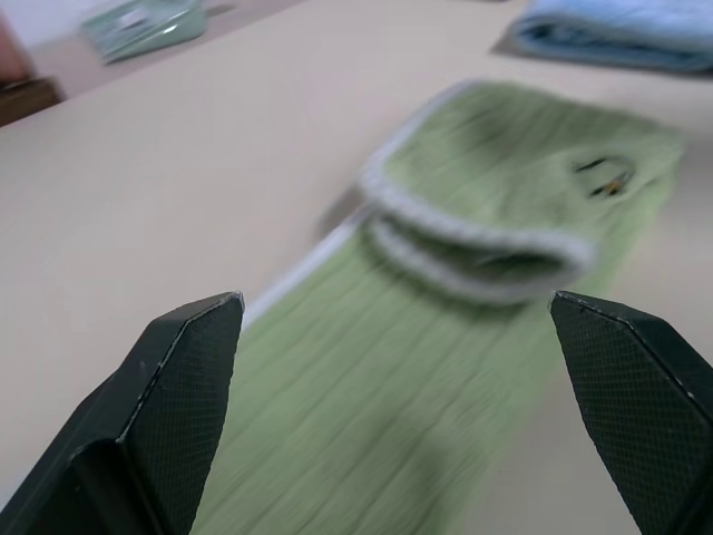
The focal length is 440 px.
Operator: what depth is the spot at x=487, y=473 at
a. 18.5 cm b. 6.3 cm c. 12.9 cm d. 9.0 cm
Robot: c
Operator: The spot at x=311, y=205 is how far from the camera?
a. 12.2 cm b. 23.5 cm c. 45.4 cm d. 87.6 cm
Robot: b
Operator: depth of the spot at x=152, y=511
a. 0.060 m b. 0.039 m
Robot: a
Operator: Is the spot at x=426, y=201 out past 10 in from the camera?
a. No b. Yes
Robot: a
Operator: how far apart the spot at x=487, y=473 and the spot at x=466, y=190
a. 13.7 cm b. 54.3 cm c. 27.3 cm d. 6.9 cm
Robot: a
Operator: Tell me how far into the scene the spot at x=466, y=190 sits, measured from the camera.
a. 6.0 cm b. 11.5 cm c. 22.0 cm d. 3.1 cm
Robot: c
